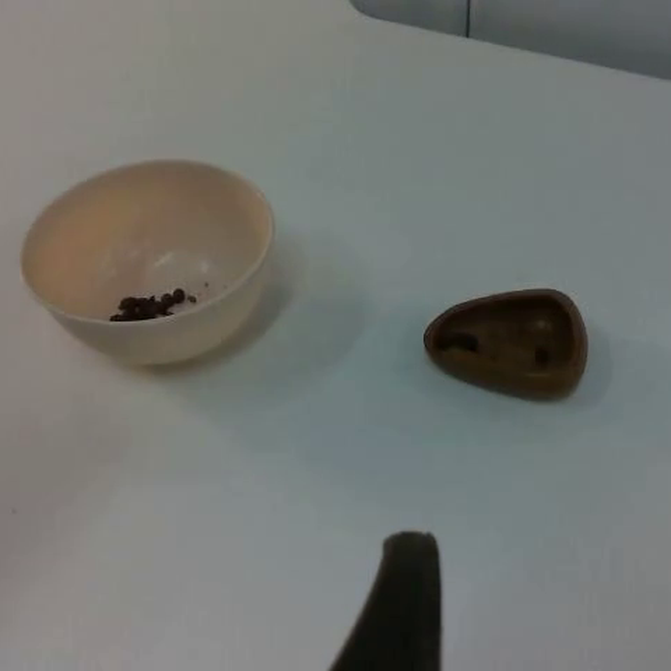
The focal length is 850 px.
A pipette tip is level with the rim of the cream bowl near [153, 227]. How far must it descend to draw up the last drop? 7 cm
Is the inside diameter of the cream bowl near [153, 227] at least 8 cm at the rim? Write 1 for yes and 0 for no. 1
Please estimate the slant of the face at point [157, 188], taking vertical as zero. 18°
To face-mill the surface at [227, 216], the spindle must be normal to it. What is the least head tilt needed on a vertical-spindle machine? 74°
